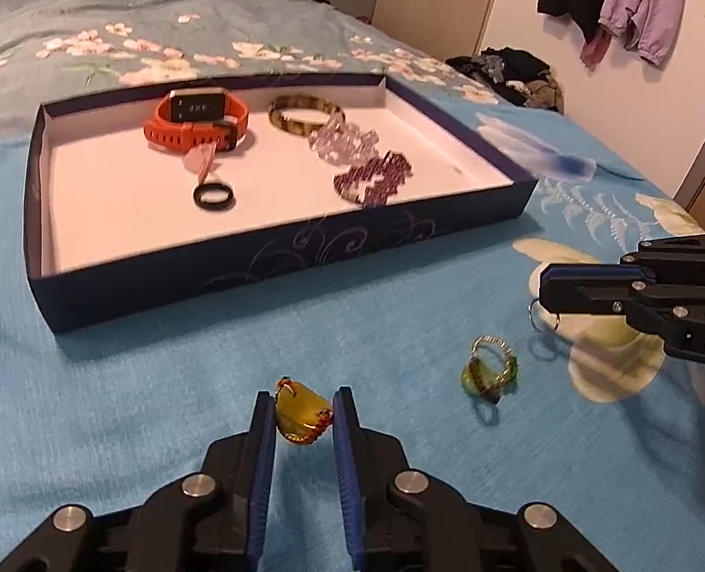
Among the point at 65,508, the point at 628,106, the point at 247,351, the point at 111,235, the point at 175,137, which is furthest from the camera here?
the point at 628,106

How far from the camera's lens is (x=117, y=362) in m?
0.14

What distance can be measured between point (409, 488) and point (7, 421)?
138mm

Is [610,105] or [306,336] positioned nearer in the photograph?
[306,336]

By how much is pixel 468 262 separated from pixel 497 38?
197.1 cm

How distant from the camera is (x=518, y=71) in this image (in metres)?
1.50

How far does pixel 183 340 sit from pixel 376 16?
9.153ft

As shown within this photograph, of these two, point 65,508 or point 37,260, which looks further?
point 37,260

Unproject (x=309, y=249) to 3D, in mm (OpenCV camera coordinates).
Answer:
(-19, -17, 191)

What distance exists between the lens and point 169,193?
21.7 cm

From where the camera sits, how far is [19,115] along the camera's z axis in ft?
1.12

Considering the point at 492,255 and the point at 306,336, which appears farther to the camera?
the point at 492,255

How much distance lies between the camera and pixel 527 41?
1.57m

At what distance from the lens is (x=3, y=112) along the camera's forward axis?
33.7 centimetres

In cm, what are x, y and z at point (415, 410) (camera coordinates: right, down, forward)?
(2.5, 4.8, 16.0)

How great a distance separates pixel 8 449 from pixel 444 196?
0.747 ft

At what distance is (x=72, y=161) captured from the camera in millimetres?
221

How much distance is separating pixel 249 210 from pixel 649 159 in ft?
5.43

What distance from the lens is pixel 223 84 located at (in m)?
0.29

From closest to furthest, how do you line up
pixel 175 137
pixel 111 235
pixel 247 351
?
1. pixel 247 351
2. pixel 111 235
3. pixel 175 137

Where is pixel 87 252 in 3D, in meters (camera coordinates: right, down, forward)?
(-0.125, -0.017, 0.174)

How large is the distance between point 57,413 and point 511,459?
0.570ft

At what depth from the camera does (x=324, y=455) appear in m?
0.14
